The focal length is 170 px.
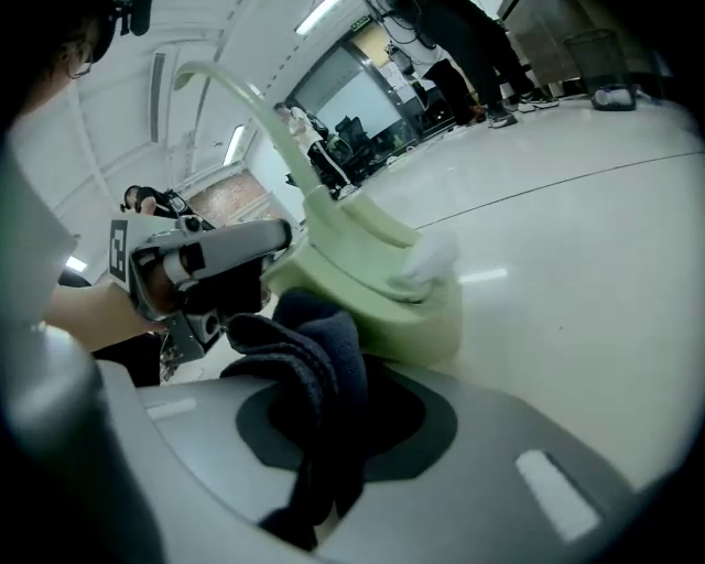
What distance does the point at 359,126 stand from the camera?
2.16 metres

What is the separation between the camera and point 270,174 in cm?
385.7

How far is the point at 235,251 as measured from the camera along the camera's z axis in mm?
107

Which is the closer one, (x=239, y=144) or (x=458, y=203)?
(x=458, y=203)

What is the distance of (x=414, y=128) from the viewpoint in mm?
2330

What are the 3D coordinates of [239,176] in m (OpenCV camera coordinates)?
(-3.204, -2.796, 3.736)

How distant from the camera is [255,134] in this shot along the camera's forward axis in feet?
10.16

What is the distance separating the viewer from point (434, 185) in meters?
0.36

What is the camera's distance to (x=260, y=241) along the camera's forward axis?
4.58 inches

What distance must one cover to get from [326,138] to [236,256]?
8.118 feet

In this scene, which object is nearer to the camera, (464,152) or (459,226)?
(459,226)

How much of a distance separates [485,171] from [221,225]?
4.72m

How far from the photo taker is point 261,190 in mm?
4175

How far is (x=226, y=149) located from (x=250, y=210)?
2963 millimetres

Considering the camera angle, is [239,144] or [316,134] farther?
[239,144]

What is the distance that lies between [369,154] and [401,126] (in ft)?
3.47

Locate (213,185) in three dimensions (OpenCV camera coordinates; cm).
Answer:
(-359.9, -232.2, 319.9)

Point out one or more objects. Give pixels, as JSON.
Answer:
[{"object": "dark blue cloth", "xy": [308, 364]}]
